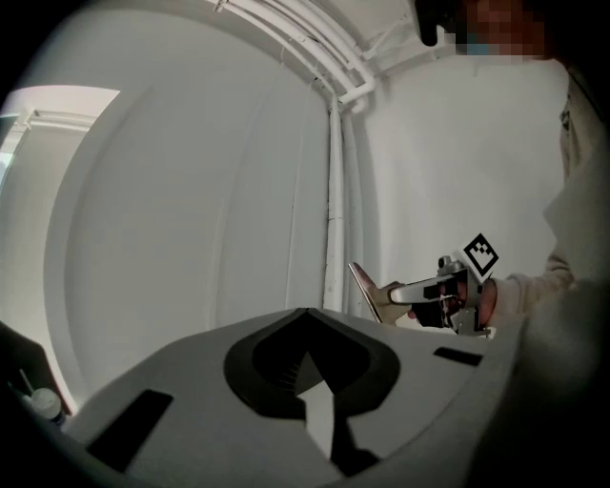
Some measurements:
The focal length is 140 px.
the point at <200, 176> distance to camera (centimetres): 38.0
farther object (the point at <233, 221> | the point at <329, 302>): point at <329, 302>
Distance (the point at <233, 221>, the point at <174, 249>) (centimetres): 20.4
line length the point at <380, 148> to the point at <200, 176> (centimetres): 140.6
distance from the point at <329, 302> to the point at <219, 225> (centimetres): 59.5
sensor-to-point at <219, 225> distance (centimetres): 42.2
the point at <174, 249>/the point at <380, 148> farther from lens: point at <380, 148>
